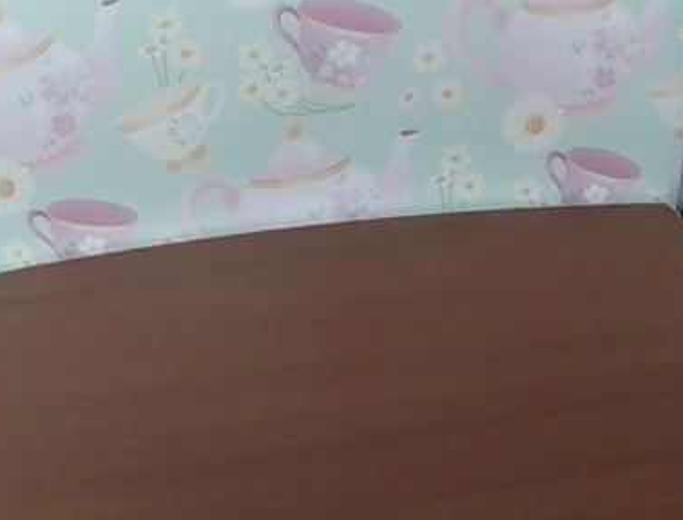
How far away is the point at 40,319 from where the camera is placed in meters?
0.354

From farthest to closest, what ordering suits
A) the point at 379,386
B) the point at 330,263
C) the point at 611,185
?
the point at 611,185 → the point at 330,263 → the point at 379,386

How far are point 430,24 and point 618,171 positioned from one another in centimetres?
15.7

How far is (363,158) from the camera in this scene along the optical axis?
446mm

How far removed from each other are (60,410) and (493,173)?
11.37 inches

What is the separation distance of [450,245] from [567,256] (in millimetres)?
62

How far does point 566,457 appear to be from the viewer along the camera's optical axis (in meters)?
0.261

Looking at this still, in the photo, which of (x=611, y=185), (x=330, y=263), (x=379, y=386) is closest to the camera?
(x=379, y=386)

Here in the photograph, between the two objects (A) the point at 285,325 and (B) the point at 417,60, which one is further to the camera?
(B) the point at 417,60

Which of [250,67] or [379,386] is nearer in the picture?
[379,386]

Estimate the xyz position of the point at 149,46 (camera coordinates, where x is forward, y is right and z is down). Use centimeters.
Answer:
(40.0, -10.6, -12.1)

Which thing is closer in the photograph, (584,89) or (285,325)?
(285,325)

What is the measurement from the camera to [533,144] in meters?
0.454

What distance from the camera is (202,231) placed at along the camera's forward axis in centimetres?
45.2

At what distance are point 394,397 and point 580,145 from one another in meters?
0.243

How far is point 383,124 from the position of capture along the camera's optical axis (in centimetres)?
43.8

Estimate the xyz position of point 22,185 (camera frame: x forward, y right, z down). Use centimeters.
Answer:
(42.4, -18.9, -5.0)

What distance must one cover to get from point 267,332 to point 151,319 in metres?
0.058

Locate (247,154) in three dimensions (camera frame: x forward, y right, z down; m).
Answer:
(0.437, -0.054, -0.061)

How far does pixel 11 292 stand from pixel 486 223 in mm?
260

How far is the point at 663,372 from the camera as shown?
0.301 m

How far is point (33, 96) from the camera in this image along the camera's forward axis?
1.318 ft

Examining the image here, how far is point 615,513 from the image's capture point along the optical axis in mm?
236
